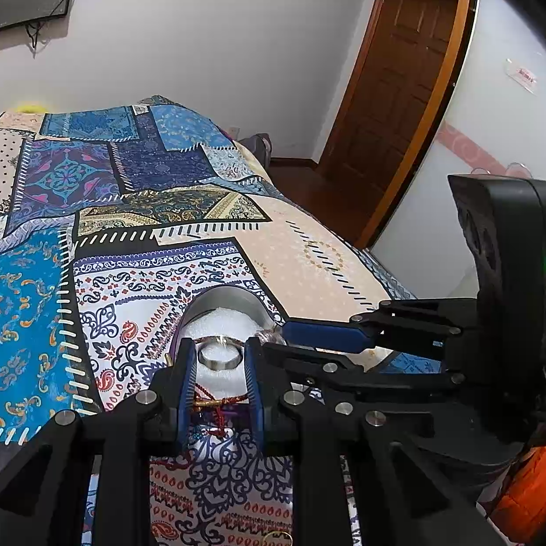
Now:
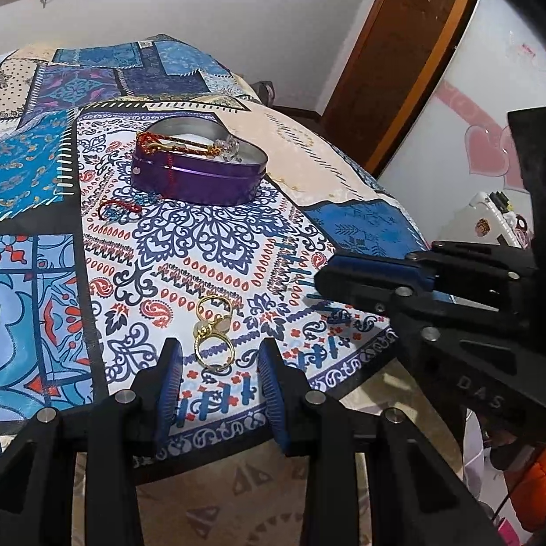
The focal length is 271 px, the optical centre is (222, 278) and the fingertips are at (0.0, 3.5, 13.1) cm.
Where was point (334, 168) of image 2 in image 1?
[368, 300]
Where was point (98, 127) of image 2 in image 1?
[102, 289]
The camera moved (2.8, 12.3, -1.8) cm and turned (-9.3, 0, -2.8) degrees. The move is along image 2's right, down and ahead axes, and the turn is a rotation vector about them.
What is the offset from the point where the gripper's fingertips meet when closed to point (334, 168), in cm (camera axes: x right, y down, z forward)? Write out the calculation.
Match in image 1: (368, 300)
Lens distortion: too large to triangulate
Estimated depth ~ 28.9 cm
Right of the camera ~ 13.7 cm
Down from the camera ~ -13.3 cm
Offset = (right, down, depth) - fingertips = (13.7, -13.3, 28.9) - (0.0, 3.5, 13.1) = (13.7, -16.8, 15.8) cm
Between the fingers? no
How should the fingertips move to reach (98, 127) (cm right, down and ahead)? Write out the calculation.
Match in image 1: (102, 289)
Lens distortion: too large to triangulate
Estimated depth ~ 22.3 cm
Right of the camera ~ -12.6 cm
Down from the camera ~ -15.3 cm
Offset = (right, down, depth) - fingertips = (-12.6, -15.3, 22.3) - (0.0, 3.5, 13.1) = (-12.6, -18.8, 9.2) cm
Between the fingers? no
